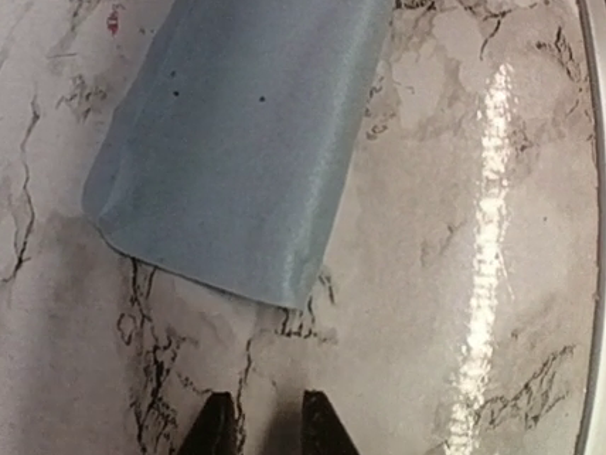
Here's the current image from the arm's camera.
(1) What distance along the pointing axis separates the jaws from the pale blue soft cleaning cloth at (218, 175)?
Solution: 44 millimetres.
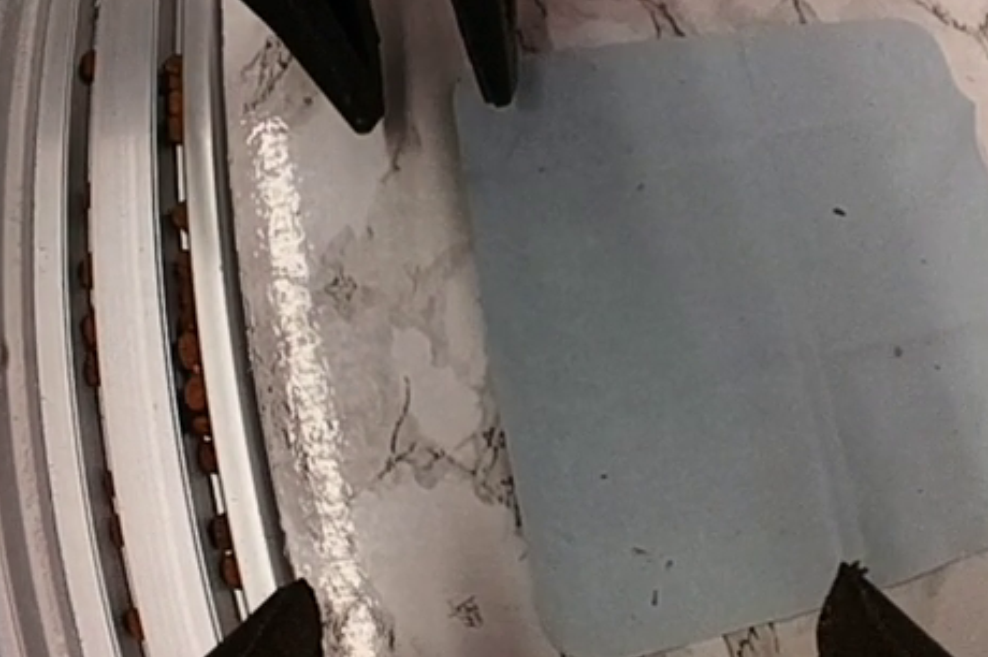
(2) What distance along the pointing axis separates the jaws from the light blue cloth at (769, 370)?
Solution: 69 millimetres.
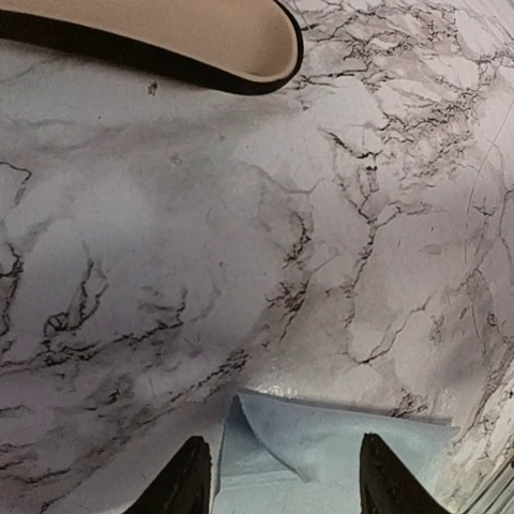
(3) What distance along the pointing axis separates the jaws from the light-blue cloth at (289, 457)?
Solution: 25 millimetres.
